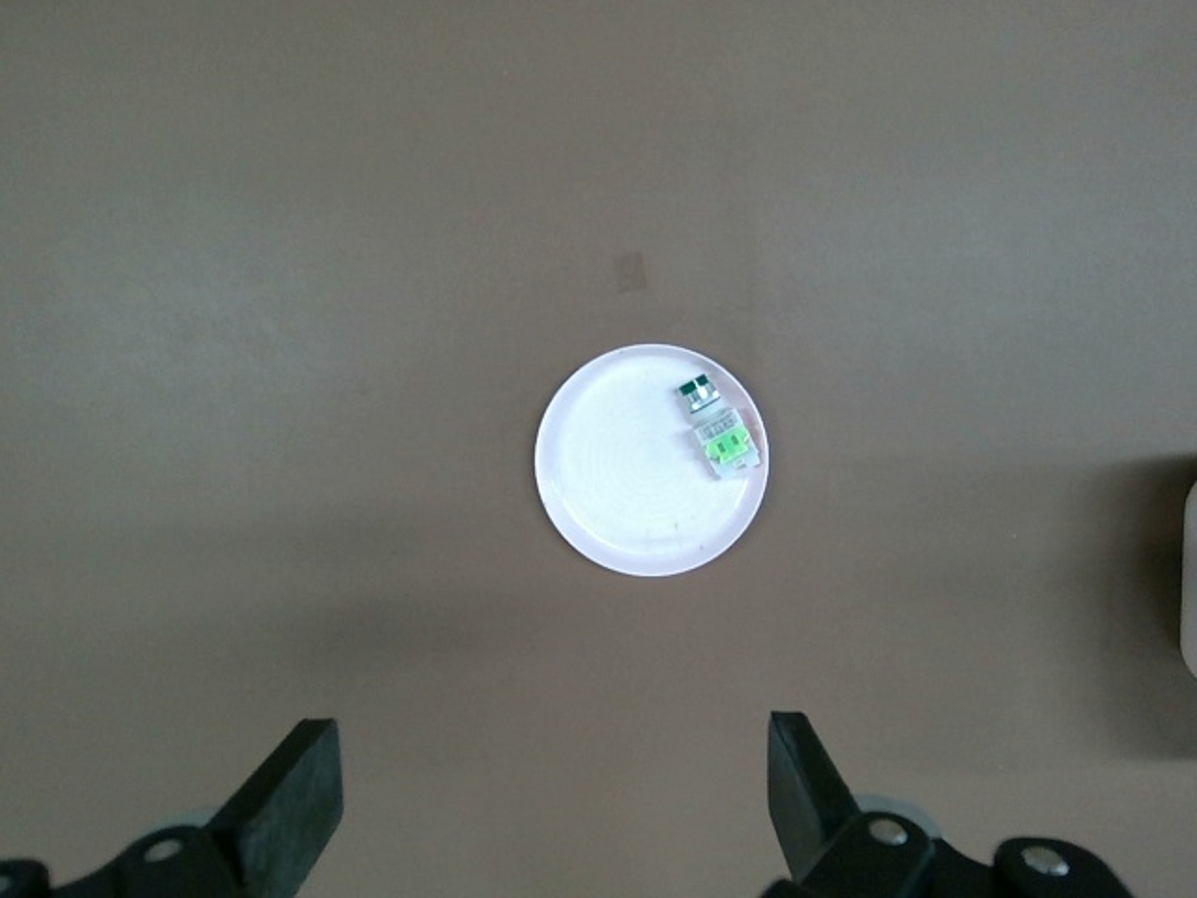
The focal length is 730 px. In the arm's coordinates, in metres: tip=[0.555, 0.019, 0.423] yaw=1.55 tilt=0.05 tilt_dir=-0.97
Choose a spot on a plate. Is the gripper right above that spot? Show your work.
Plate: at (633, 496)
Going straight down, the gripper lands at: (612, 473)
Gap right in the image ≈ 0.016 m
Gap up in the image ≈ -0.019 m
Image right, in the arm's axes = (cos(yaw), sin(yaw)) = (cos(1.55), sin(1.55)) = (0.021, 1.000)
Image up, in the arm's axes = (-sin(yaw), cos(yaw)) = (-1.000, 0.021)
Move = gap right × image right + gap up × image up = 0.016 × (0.021, 1.000) + (-0.019) × (-1.000, 0.021) = (0.019, 0.016) m
Goal = tip + move = (0.555, 0.019) + (0.019, 0.016) = (0.574, 0.035) m
Distance to move = √(0.019² + 0.016²) = 0.025 m
Lined up (within 0.02 m)? 0.025 ≥ 0.02, so no
